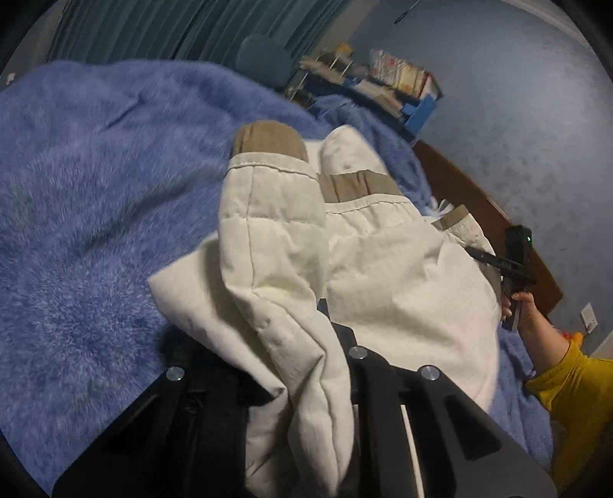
(1) the depth at the spot at pixel (369,381)?
Solution: 6.6 cm.
(2) In terms of depth, which comes first from the camera: the spot at pixel (249,394) or the cluttered shelf at (395,84)?
Solution: The spot at pixel (249,394).
(3) how far away is the spot at pixel (235,244) from the camera in this shot
Solution: 8.2 cm.
(4) What depth does the camera see the spot at pixel (141,228) at?
Solution: 14.5 cm.
(5) how much behind the spot at pixel (200,281) is the spot at pixel (463,134)
Solution: 102.5 cm.
(6) Distance from the cluttered shelf at (395,84) to the spot at pixel (369,381)?
Solution: 174.2 cm.
(7) Estimate the camera's range to the spot at pixel (439,171).
Solution: 121.8 cm.
(8) If you stretched a string from the spot at pixel (235,244) straight to the spot at pixel (249,394), how long would it be?
Solution: 5.4 cm.
